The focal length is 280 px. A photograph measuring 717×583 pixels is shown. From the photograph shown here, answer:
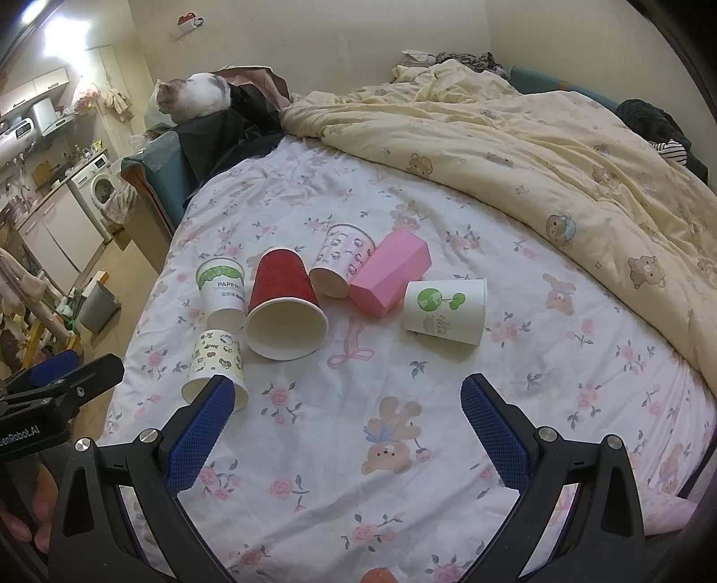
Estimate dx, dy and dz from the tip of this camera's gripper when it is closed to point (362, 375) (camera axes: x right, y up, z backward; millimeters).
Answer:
(14, -41, -143)

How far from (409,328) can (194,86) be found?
0.922 meters

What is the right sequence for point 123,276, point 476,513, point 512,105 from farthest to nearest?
point 123,276 > point 512,105 > point 476,513

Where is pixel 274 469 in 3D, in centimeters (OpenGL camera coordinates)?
(-6.8, -16.0, -21.6)

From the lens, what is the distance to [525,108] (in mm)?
552

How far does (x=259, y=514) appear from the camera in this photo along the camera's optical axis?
0.183m

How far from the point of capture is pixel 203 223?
0.502 metres

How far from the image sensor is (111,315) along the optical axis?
44.88 inches

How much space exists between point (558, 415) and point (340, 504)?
0.216 metres

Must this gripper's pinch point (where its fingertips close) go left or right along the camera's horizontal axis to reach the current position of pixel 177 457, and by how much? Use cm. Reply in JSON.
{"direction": "left", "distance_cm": 5.2}

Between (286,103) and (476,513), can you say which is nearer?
(476,513)

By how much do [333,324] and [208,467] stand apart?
213 mm

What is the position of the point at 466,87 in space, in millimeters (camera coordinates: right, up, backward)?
(464, 826, -771)

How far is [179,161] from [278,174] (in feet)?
0.876

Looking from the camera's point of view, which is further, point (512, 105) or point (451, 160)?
point (512, 105)

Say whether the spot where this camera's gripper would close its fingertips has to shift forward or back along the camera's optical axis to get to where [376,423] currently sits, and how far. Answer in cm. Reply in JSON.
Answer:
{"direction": "forward", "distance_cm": 10.6}

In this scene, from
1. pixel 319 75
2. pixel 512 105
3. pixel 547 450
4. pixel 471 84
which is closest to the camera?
pixel 547 450

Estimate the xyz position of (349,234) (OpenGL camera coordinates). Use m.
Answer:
(0.002, 0.076, -0.324)

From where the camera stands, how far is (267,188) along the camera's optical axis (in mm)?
560

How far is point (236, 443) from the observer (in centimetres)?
23.6

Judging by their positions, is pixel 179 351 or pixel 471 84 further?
pixel 471 84

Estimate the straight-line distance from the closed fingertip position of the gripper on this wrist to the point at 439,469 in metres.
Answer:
0.147

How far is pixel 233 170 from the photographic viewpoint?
25.75 inches

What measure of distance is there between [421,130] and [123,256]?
83.29 inches

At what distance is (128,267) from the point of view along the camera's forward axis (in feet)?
4.692

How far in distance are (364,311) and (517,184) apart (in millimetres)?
306

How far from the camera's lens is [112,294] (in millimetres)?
1149
